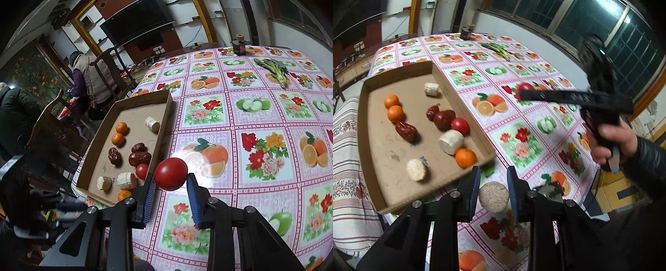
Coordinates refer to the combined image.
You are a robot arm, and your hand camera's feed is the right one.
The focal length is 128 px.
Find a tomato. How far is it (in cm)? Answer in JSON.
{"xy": [459, 126], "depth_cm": 22.0}
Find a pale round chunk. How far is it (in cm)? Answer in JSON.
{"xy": [493, 197], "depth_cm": 10.2}
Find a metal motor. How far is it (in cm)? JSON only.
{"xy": [550, 191], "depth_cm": 17.0}
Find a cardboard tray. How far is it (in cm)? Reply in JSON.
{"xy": [457, 100], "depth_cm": 24.6}
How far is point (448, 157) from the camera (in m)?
0.204
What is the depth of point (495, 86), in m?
0.355
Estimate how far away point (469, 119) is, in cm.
23.3
